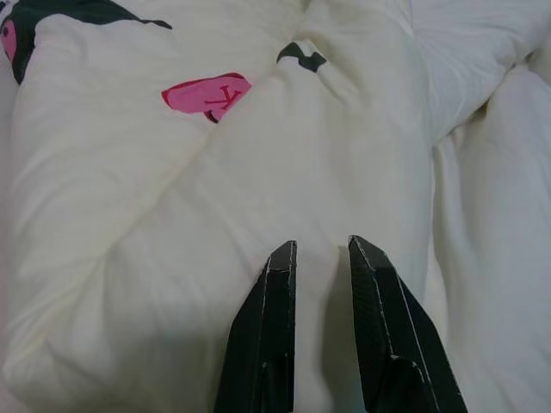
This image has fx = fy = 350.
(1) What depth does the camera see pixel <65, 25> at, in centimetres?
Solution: 27.9
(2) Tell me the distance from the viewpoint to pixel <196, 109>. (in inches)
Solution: 9.2
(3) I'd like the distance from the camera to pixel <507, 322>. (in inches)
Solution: 7.3
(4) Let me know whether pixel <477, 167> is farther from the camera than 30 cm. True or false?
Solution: False.
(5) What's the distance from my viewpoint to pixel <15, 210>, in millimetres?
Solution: 155
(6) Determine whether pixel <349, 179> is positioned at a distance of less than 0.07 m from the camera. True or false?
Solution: False.
